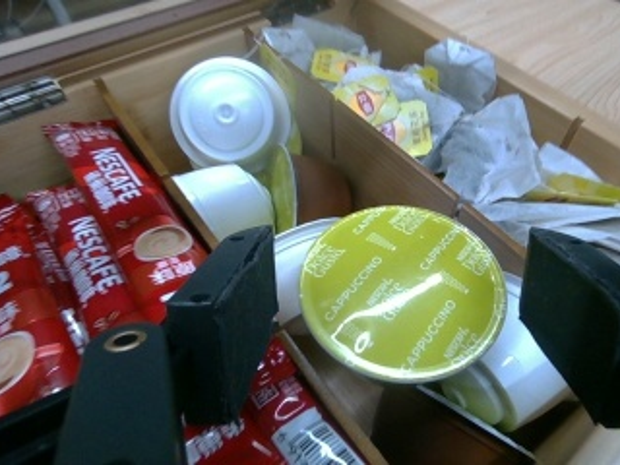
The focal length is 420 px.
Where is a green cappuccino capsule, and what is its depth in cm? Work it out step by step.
Pixel: (403, 291)
Opposite edges: (301, 294), (504, 294)
Span in pixels = 504 - 301 = 203 px
Physical span: about 5.1 cm
Distance from the camera = focal length * physical span / span in pixels = 420 * 5.1 / 203 = 10.6 cm
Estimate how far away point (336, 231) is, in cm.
11.8
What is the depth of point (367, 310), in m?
0.101
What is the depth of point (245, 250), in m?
0.078
